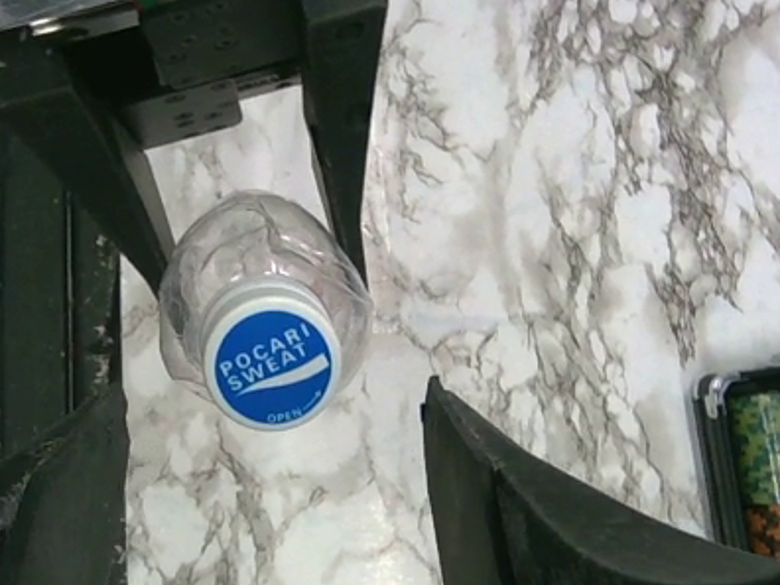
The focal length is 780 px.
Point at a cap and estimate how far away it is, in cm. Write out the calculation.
Position in the image: (268, 345)
Edge pixels: (271, 276), (271, 430)
Span in the image = 430 − 276 = 154 px
Real span ≈ 3.2 cm
Depth = focal length × real span / span in the image = 780 × 3.2 / 154 = 16.2 cm
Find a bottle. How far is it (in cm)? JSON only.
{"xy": [264, 300], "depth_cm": 15.7}
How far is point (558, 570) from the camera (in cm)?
7.2
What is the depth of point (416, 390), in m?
0.512
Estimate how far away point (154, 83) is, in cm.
23.6
